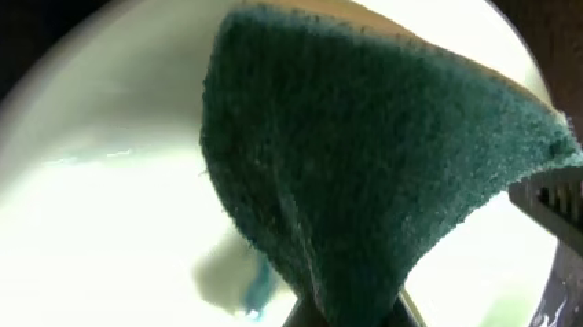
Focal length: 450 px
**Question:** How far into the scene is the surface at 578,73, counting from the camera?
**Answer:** 7 inches

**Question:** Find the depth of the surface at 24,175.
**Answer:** 5 inches

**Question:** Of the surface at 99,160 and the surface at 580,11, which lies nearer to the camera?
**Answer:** the surface at 99,160

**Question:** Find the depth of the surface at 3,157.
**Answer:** 4 inches

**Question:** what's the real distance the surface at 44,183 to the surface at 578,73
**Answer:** 8 inches

